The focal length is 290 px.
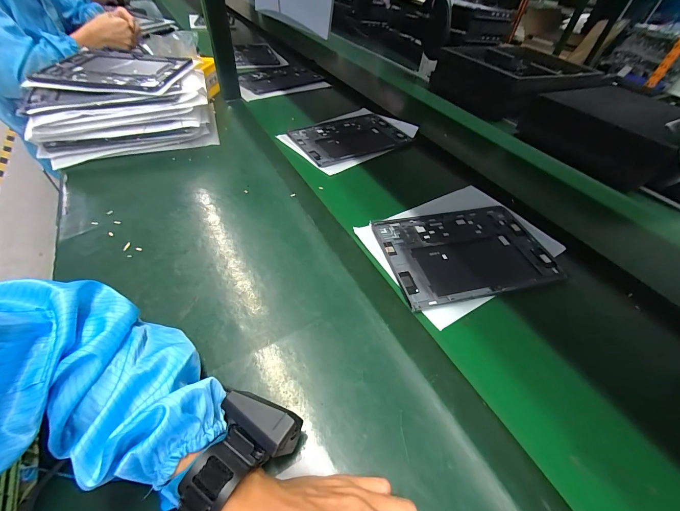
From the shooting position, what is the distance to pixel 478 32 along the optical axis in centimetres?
105.4

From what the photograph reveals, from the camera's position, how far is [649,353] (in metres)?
0.369

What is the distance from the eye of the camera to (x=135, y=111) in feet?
1.816

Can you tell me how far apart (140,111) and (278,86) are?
0.465 meters

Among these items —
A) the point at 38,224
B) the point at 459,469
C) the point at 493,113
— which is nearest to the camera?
the point at 459,469

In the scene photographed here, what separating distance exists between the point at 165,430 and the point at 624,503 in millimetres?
384

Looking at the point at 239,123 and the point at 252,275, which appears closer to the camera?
the point at 252,275

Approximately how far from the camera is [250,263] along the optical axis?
16.17 inches

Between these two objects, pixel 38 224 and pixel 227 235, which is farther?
pixel 38 224

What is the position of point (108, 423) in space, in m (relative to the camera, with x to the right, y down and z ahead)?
(-0.173, 0.126, 0.219)

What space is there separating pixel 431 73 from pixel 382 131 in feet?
1.571

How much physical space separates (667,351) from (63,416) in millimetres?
650

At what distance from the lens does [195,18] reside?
4.895 ft

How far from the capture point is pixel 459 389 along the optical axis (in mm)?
310

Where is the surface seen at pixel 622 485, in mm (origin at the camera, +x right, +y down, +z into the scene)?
(253, 207, 262)

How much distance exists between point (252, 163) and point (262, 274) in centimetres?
28.8

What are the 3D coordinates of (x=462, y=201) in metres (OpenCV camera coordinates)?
(0.229, -0.101, 0.544)

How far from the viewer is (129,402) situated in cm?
23.2

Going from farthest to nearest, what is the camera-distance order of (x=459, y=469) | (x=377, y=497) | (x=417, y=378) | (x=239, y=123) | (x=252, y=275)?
(x=239, y=123) → (x=252, y=275) → (x=417, y=378) → (x=459, y=469) → (x=377, y=497)

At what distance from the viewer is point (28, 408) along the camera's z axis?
0.715ft

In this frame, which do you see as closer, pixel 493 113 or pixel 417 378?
pixel 417 378

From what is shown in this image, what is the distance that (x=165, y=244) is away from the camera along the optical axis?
431 millimetres

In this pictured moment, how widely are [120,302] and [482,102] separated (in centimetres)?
102.9
